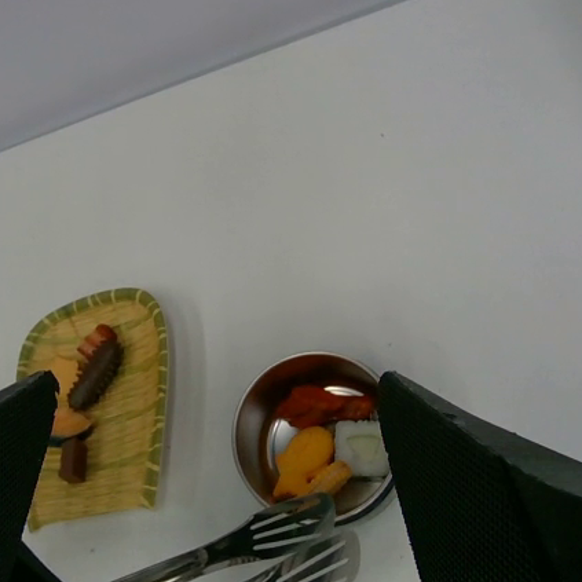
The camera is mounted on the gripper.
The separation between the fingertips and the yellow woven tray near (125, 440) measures 35.2 cm.
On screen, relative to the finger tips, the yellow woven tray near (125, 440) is lower.
